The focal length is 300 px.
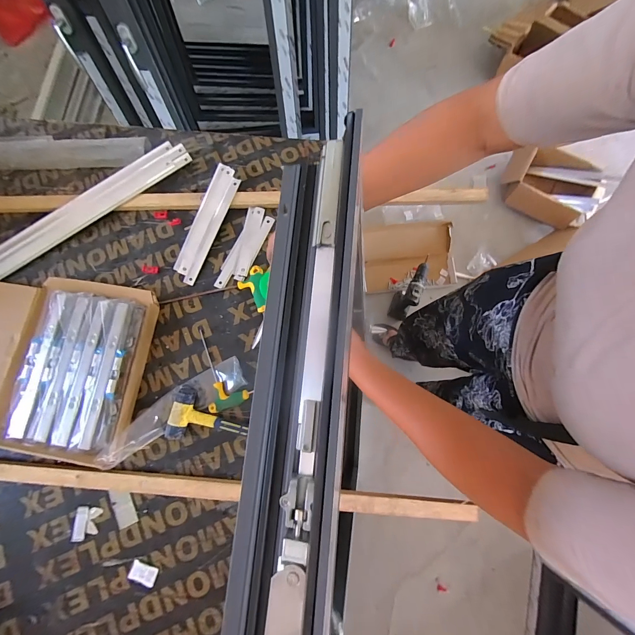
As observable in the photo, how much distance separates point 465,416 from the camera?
0.344 m

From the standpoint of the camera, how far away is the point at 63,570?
18.79 inches

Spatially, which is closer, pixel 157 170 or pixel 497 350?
pixel 497 350

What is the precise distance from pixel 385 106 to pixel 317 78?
0.732m

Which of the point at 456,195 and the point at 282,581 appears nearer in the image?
the point at 282,581

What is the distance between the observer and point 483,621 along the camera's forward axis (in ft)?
4.039

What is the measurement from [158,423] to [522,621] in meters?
1.651

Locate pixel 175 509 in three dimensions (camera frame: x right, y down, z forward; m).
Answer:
(-0.227, 0.308, 0.488)

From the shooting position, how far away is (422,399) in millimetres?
361

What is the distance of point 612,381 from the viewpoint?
0.210 meters

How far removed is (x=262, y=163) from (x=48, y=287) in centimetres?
45.4

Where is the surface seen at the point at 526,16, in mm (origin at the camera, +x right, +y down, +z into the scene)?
(1072, -1541, 1520)

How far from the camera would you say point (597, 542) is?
7.94 inches

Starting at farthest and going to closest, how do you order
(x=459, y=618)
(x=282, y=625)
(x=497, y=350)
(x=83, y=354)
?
(x=459, y=618), (x=83, y=354), (x=497, y=350), (x=282, y=625)

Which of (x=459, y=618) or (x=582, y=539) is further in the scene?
(x=459, y=618)

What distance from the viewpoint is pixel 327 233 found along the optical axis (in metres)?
0.199

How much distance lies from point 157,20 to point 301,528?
6.128 feet

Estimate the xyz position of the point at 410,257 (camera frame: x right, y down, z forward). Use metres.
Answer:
(0.448, -0.289, 1.442)

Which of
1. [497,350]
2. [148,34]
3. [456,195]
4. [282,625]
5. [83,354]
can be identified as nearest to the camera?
[282,625]

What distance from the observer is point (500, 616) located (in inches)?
48.47

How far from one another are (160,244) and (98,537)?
0.501 m

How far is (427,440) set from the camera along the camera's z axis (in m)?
0.332

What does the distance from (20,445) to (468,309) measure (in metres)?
0.809
